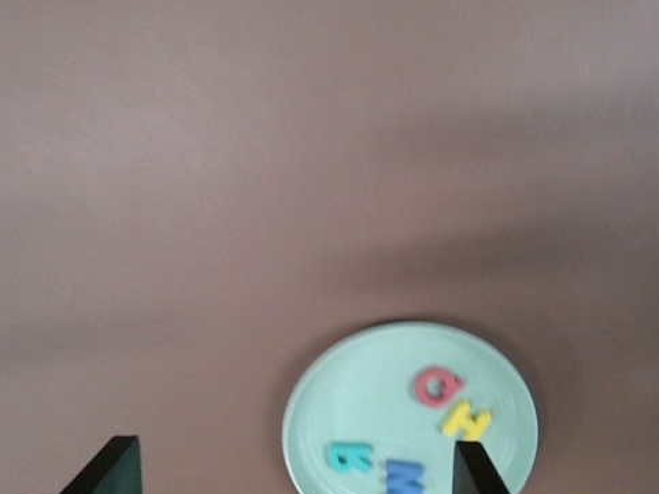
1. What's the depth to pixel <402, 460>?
44.0 cm
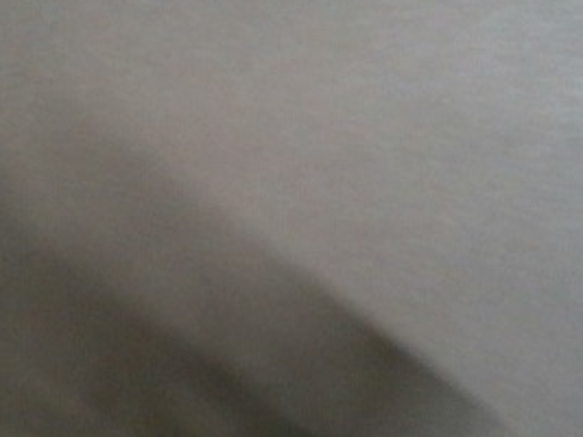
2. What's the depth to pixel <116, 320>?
13.7 cm
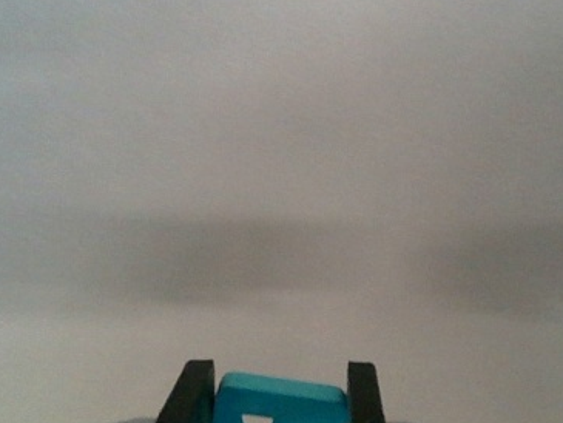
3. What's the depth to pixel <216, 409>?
14.6 cm
